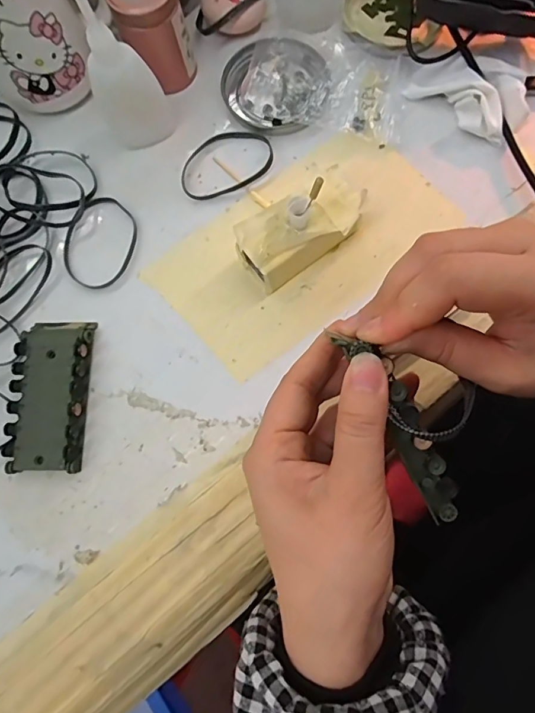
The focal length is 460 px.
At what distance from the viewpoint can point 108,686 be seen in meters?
0.261

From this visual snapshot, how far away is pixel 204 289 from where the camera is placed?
31.5 centimetres

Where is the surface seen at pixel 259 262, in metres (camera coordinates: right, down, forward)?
(-0.004, -0.057, 0.279)

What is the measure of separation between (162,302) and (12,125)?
0.612 feet

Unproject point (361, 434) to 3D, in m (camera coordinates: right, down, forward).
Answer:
(0.037, 0.030, 0.174)

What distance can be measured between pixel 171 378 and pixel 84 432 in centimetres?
6.3

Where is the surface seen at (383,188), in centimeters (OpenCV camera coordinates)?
(8.3, -11.9, 31.7)

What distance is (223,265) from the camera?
0.317m

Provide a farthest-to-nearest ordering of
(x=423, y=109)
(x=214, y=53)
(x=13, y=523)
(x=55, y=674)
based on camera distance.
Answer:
(x=214, y=53), (x=423, y=109), (x=13, y=523), (x=55, y=674)

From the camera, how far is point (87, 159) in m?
0.349

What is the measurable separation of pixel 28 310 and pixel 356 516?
0.262 m

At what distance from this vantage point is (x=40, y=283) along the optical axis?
326 mm

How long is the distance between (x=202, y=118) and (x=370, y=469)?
11.64 inches

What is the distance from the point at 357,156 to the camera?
323 mm

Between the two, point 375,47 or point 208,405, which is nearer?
point 208,405

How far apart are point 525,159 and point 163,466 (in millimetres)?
323

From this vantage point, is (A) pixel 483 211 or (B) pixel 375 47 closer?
(A) pixel 483 211

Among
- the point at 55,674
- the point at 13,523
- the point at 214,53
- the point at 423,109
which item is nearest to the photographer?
the point at 55,674

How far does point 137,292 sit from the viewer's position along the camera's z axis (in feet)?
1.049

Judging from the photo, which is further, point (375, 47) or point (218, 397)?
point (375, 47)

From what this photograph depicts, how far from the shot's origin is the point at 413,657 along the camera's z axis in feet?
0.637

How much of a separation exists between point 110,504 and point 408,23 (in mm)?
400

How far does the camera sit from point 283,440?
20.1cm
